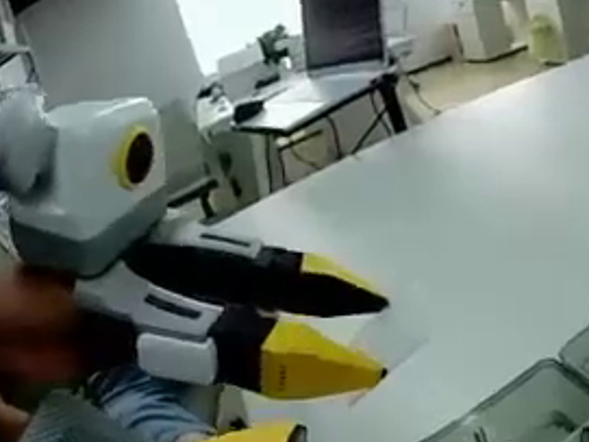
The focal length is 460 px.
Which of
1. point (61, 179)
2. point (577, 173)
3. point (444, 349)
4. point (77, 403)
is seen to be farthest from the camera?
point (577, 173)

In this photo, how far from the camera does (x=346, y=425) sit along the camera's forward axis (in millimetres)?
311

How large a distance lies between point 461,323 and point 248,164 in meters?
2.459

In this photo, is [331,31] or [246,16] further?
[246,16]

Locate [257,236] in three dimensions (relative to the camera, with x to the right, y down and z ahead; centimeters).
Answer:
(-5.6, 2.2, 69.1)

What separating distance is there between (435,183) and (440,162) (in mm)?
73

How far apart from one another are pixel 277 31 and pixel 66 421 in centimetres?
310.1

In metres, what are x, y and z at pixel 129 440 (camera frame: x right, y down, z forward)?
(-0.109, 0.129, 0.246)

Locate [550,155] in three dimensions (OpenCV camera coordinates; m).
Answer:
(0.330, -0.088, 0.527)

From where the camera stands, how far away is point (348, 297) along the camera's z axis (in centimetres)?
21.9

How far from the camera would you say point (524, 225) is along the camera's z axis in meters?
0.422

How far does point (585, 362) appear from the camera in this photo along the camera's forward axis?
21.7cm

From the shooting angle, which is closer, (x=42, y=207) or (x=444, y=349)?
(x=42, y=207)

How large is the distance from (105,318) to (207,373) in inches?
1.87

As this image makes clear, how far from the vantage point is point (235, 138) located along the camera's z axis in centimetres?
265.5

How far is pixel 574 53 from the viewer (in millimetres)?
3338

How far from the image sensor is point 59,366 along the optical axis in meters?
0.189

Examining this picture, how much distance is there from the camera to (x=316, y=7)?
1.032 m

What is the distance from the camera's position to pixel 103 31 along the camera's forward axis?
405.4cm

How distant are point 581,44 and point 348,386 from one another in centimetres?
434.4

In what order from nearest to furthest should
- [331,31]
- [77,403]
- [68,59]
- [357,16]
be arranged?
[77,403]
[357,16]
[331,31]
[68,59]

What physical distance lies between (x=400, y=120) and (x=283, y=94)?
302 millimetres

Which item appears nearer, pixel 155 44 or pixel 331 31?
pixel 331 31
